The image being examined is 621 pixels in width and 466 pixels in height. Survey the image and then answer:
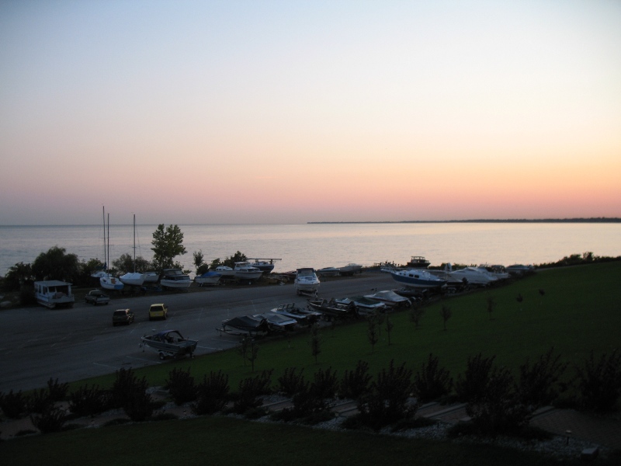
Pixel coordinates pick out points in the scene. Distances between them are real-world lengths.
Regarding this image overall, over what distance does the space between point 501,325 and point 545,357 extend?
723 cm

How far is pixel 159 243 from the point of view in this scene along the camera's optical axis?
2731 inches

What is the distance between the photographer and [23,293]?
129 ft

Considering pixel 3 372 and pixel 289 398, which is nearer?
pixel 289 398

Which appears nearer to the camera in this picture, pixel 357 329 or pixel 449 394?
pixel 449 394

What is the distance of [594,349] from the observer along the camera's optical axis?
515 inches

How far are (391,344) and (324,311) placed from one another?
11594mm

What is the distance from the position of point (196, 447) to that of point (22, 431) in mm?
5933

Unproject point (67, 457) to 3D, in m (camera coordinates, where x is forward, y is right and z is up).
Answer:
(9.41, -4.76, -4.39)

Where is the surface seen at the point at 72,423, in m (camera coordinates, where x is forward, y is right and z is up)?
(12.59, -6.22, -4.98)

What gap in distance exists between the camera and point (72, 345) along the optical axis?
25.2 m

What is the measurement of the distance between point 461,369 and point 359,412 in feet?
13.4

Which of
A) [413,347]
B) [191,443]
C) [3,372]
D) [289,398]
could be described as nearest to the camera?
[191,443]

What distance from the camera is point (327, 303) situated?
31.3 metres

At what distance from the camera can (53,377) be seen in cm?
1961

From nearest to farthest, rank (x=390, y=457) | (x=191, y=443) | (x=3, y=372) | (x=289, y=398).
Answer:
1. (x=390, y=457)
2. (x=191, y=443)
3. (x=289, y=398)
4. (x=3, y=372)

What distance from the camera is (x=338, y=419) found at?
992cm

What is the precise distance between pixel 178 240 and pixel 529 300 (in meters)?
54.8

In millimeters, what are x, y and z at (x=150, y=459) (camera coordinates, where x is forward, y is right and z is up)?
(8867, -2952, -4167)

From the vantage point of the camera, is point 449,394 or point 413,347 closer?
point 449,394

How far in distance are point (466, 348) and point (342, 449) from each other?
8.47 meters

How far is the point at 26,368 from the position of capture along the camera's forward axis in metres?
20.9

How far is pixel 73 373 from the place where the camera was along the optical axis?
19969 mm
